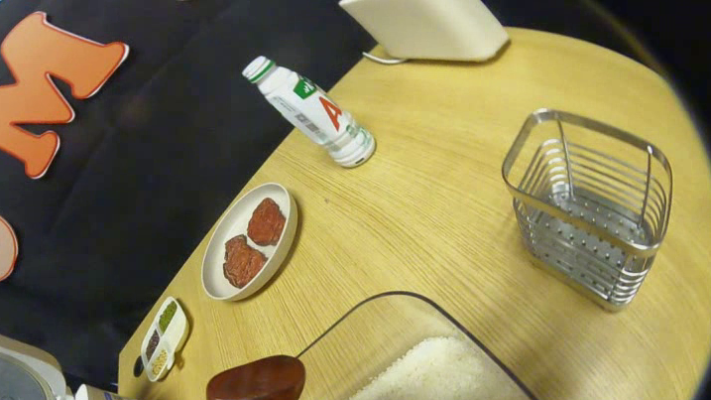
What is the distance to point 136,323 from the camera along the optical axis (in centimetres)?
66.3

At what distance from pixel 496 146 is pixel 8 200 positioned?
84.2 cm

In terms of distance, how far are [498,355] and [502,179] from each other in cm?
16.8

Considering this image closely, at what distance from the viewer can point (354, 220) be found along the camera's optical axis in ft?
1.18

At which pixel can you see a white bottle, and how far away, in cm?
[311, 111], 34.1 cm

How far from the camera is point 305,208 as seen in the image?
1.417 ft

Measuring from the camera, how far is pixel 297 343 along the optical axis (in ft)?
0.95

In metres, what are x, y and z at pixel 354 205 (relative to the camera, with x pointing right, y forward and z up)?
(-0.001, 0.376, -0.008)

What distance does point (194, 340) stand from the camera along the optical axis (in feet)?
1.30

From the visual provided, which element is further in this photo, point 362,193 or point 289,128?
point 289,128

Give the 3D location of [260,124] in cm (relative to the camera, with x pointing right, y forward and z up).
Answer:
(-18.7, 63.7, 18.6)

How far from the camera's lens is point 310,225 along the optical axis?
15.76 inches

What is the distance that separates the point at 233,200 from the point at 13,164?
0.50m

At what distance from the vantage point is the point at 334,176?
44.1 centimetres

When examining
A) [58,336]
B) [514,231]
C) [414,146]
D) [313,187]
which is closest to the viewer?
[514,231]

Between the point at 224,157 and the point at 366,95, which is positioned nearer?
the point at 366,95

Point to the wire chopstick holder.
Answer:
(589,202)

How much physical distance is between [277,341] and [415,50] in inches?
19.62

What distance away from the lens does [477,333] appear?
0.20m
